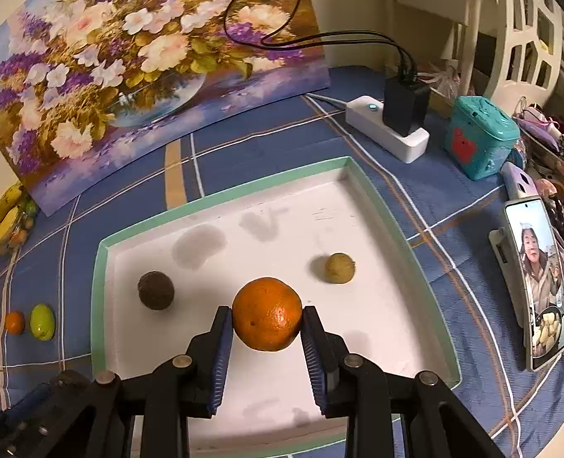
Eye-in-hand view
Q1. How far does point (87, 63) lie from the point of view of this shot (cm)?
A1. The depth is 23.2cm.

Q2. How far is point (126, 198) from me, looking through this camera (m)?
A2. I'd say 0.310m.

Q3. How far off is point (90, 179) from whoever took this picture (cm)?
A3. Maybe 34.6cm.

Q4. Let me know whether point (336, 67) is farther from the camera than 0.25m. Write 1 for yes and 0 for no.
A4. 1

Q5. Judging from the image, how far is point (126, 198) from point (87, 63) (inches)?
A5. Somewhere around 9.0in.

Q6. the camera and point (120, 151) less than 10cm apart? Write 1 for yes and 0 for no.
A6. 0

